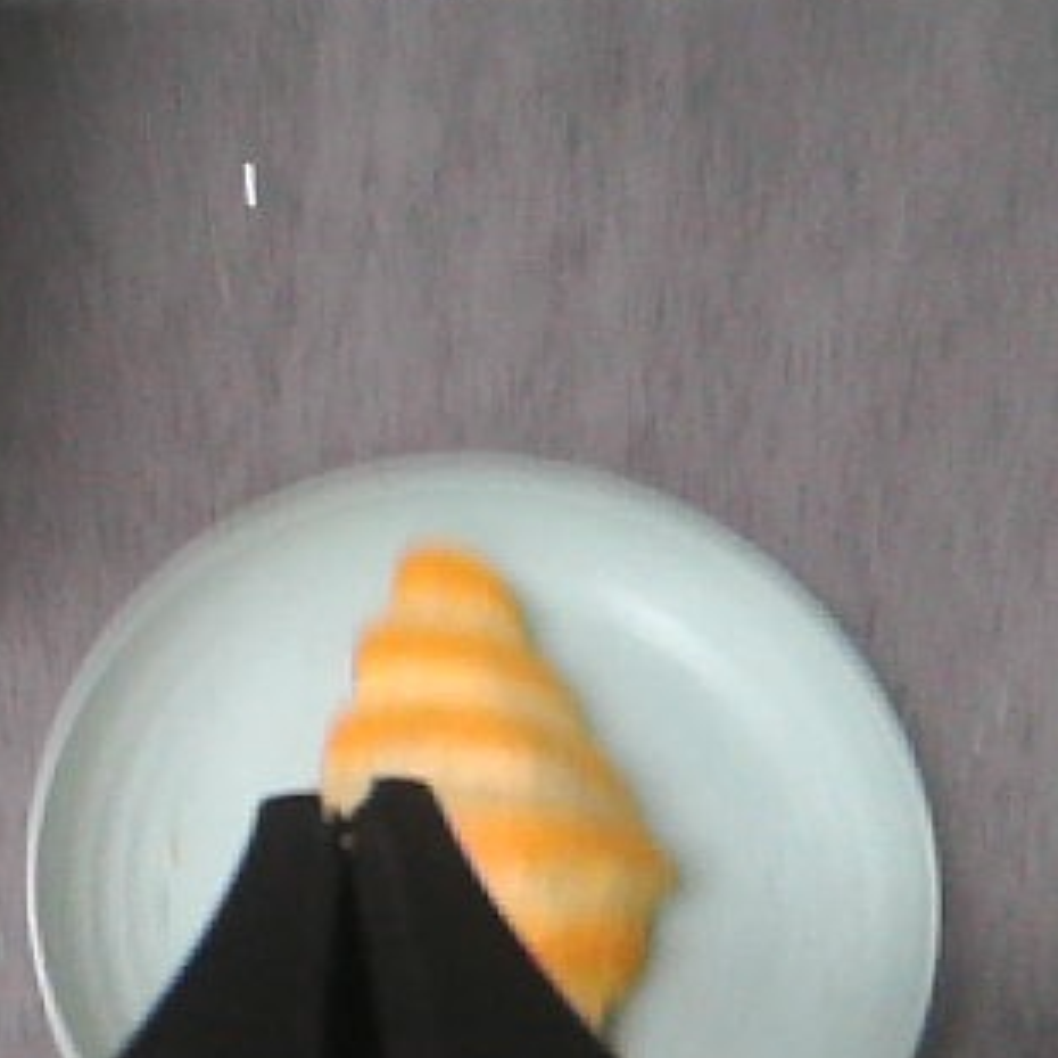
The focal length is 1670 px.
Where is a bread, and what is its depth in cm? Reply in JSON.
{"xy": [462, 708], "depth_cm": 37.8}
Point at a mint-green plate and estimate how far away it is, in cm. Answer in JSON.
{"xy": [773, 1022], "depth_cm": 37.6}
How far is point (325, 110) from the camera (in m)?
0.544
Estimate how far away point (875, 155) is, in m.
0.524
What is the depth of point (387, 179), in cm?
52.5
